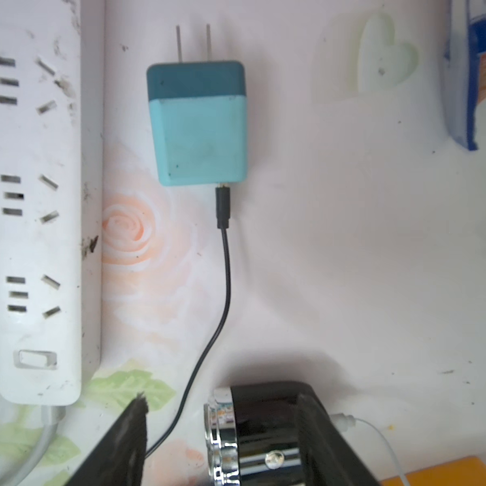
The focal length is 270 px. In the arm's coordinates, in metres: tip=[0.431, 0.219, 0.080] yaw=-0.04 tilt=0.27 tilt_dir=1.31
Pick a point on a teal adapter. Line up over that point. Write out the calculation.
Teal adapter: at (197, 126)
Where the gripper would land: (216, 318)
Gap right in the image ≈ -0.010 m
Gap up in the image ≈ 0.096 m
Image right, in the arm's axes = (cos(yaw), sin(yaw)) = (cos(-0.04), sin(-0.04)) = (0.999, -0.040)
Image up, in the arm's axes = (-sin(yaw), cos(yaw)) = (0.040, 0.999)
Move = gap right × image right + gap up × image up = -0.010 × (0.999, -0.040) + 0.096 × (0.040, 0.999) = (-0.006, 0.096) m
New position = tip + move = (0.431, 0.219) + (-0.006, 0.096) = (0.425, 0.315) m
Length of the move = √((-0.006)² + 0.096²) = 0.096 m
Already lined up (within 0.02 m)? 0.096 ≥ 0.02, so no
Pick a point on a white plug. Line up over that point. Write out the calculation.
White plug: at (342, 418)
Where the gripper would land: (216, 318)
Gap right in the image ≈ 0.083 m
Gap up in the image ≈ -0.066 m
Image right, in the arm's axes = (cos(yaw), sin(yaw)) = (cos(-0.04), sin(-0.04)) = (0.999, -0.040)
Image up, in the arm's axes = (-sin(yaw), cos(yaw)) = (0.040, 0.999)
Move = gap right × image right + gap up × image up = 0.083 × (0.999, -0.040) + (-0.066) × (0.040, 0.999) = (0.080, -0.069) m
New position = tip + move = (0.431, 0.219) + (0.080, -0.069) = (0.511, 0.150) m
Length of the move = √(0.080² + (-0.069)²) = 0.106 m
Already lined up (within 0.02 m)? 0.106 ≥ 0.02, so no
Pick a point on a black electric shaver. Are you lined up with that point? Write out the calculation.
Black electric shaver: at (260, 429)
Where the gripper would land: (216, 318)
Gap right in the image ≈ 0.022 m
Gap up in the image ≈ -0.047 m
Image right, in the arm's axes = (cos(yaw), sin(yaw)) = (cos(-0.04), sin(-0.04)) = (0.999, -0.040)
Image up, in the arm's axes = (-sin(yaw), cos(yaw)) = (0.040, 0.999)
Move = gap right × image right + gap up × image up = 0.022 × (0.999, -0.040) + (-0.047) × (0.040, 0.999) = (0.020, -0.048) m
New position = tip + move = (0.431, 0.219) + (0.020, -0.048) = (0.451, 0.171) m
Length of the move = √(0.020² + (-0.048)²) = 0.052 m
Lined up (within 0.02 m)? 0.052 ≥ 0.02, so no
